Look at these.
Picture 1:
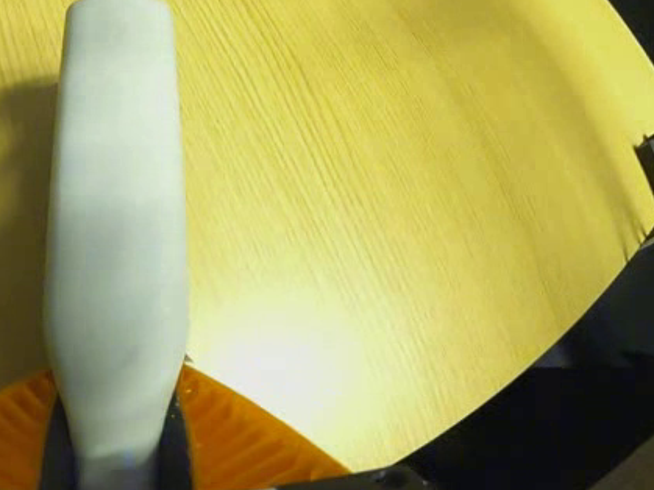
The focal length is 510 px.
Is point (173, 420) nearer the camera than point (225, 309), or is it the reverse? Point (173, 420), it seems.
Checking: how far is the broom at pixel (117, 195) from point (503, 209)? Approximately 0.258 m.
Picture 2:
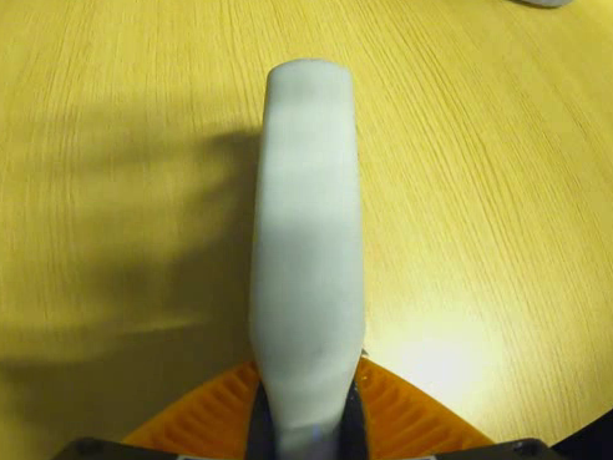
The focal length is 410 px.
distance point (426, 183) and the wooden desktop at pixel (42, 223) Roughly 0.234 m.
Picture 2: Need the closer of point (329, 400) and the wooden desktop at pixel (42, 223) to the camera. Point (329, 400) sits closer.
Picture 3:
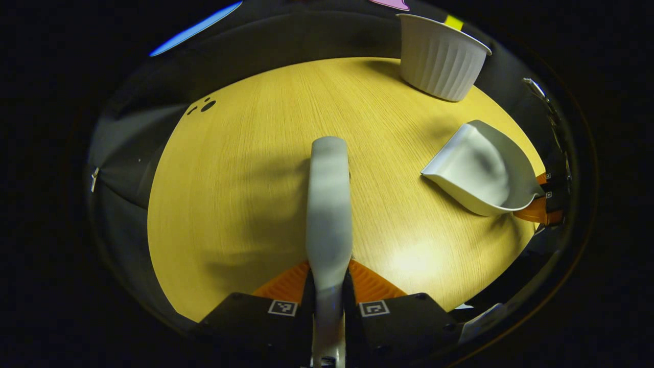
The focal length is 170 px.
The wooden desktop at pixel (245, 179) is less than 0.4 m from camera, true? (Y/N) Y
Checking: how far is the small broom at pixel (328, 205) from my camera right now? Somewhere near 0.120 m.
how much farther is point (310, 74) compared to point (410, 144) Close to 0.100 m.
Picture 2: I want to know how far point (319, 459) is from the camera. 0.106 m.
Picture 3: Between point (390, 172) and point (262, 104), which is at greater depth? Point (262, 104) is deeper.
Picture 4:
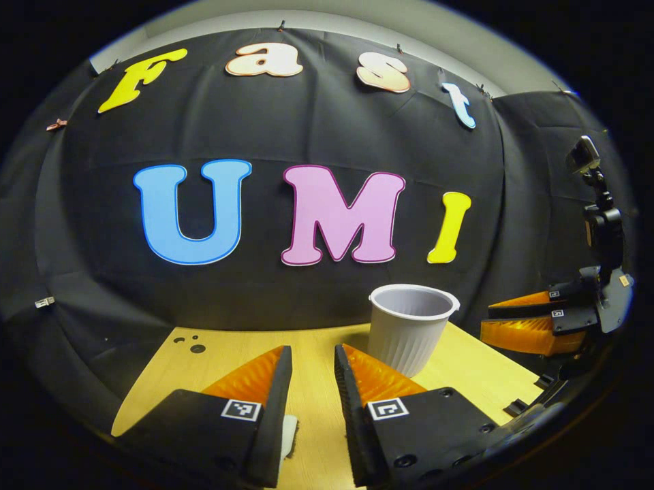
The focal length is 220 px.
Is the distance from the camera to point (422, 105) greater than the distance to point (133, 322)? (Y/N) Y
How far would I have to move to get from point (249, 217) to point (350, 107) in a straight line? Looks like 0.476 m.
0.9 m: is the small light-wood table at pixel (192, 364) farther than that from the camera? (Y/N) N
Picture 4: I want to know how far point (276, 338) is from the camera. Depth: 0.655 m.
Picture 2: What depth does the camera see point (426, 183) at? It's about 0.230 m away.
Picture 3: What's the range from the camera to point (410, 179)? Close to 0.188 m.
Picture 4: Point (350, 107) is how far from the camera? 0.528 m or so.
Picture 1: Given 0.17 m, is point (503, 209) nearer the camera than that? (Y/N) N
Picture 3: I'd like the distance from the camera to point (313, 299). Estimated at 0.085 m.
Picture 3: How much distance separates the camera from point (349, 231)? It's 0.115 m away.
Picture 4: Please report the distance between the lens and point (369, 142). Close to 0.571 m.
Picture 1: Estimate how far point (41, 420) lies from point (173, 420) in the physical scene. Roughly 0.033 m.
